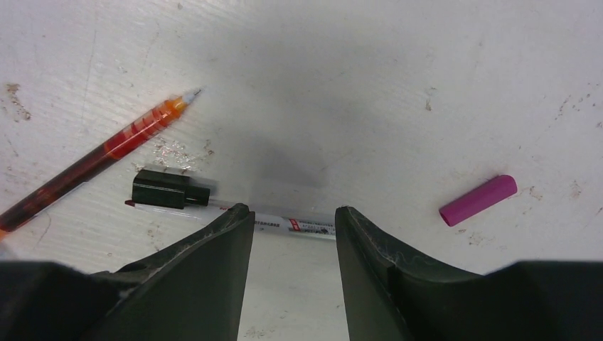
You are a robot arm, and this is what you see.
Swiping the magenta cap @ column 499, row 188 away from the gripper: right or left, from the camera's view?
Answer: right
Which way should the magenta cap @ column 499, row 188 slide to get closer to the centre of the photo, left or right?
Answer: left
